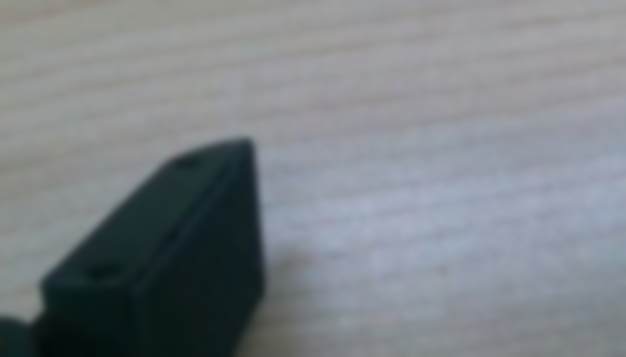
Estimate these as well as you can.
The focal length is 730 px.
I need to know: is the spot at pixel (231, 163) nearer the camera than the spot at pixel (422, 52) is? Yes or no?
Yes
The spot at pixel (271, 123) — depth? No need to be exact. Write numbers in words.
Thirteen centimetres
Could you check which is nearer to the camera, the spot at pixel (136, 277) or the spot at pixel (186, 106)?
The spot at pixel (136, 277)
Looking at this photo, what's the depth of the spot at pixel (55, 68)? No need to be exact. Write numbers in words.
Fourteen centimetres
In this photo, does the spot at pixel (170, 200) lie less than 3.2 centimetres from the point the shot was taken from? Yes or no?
No
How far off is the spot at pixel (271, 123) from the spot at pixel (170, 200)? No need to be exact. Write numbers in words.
Five centimetres
